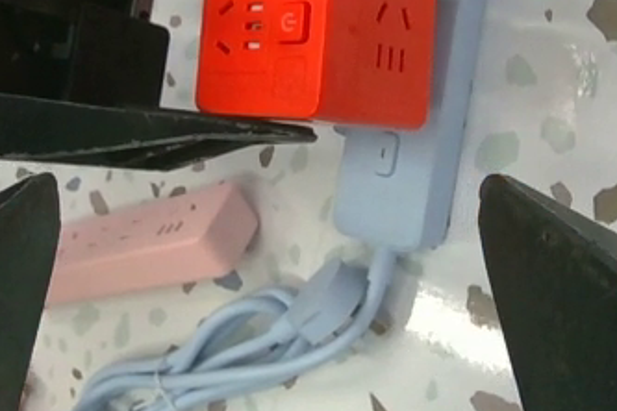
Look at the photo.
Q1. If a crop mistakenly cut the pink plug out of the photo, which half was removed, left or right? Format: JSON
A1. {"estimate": "left"}

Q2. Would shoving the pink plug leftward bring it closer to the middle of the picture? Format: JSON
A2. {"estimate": "no"}

